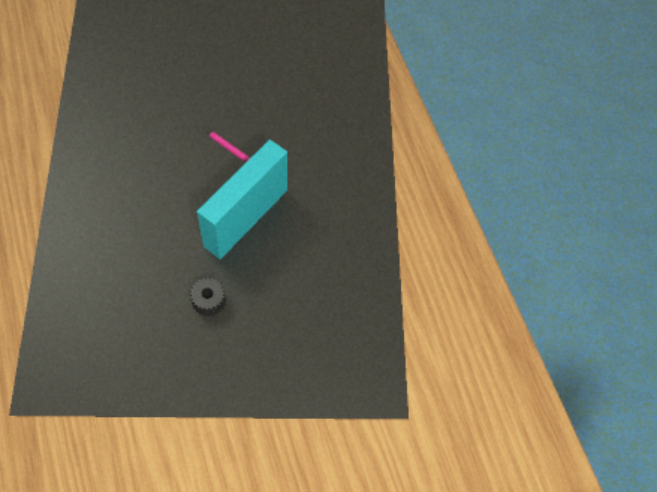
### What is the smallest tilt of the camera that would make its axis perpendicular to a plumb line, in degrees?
Approx. 62°.

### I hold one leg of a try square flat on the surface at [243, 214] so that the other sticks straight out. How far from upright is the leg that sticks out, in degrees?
Approx. 90°.

